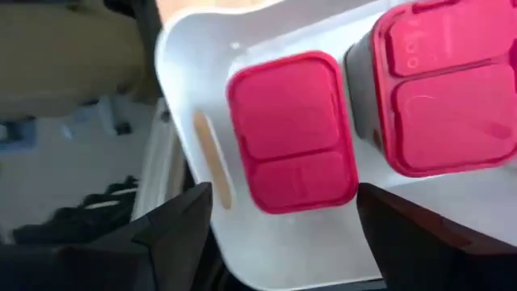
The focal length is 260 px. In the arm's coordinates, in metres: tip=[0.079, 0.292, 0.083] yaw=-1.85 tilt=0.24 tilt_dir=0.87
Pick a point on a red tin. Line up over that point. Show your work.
Red tin: pixel (292, 128)
Going straight down, the gripper lands at: (287, 186)
Offset right in the picture ≈ 0.001 m
Offset up in the picture ≈ 0.025 m
Picture right, in the arm's axes = (cos(yaw), sin(yaw)) = (cos(-1.85), sin(-1.85)) = (-0.276, -0.961)
Picture up, in the arm's axes = (-sin(yaw), cos(yaw)) = (0.961, -0.276)
Move = offset right · picture right + offset up · picture up = 0.001 · (-0.276, -0.961) + 0.025 · (0.961, -0.276) = (0.024, -0.008) m
New position = tip + move = (0.079, 0.292) + (0.024, -0.008) = (0.103, 0.284) m
Distance to move = √(0.024² + (-0.008)²) = 0.025 m
Already lined up (within 0.02 m)? 0.025 ≥ 0.02, so no
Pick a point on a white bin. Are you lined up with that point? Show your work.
White bin: pixel (186, 73)
Going straight down, the gripper lands at: (287, 186)
Offset right in the picture ≈ -0.054 m
Offset up in the picture ≈ 0.048 m
Picture right, in the arm's axes = (cos(yaw), sin(yaw)) = (cos(-1.85), sin(-1.85)) = (-0.276, -0.961)
Picture up, in the arm's axes = (-sin(yaw), cos(yaw)) = (0.961, -0.276)
Move = offset right · picture right + offset up · picture up = -0.054 · (-0.276, -0.961) + 0.048 · (0.961, -0.276) = (0.061, 0.039) m
New position = tip + move = (0.079, 0.292) + (0.061, 0.039) = (0.140, 0.331) m
Distance to move = √(0.061² + 0.039²) = 0.072 m
Lined up (within 0.02 m)? 0.072 ≥ 0.02, so no
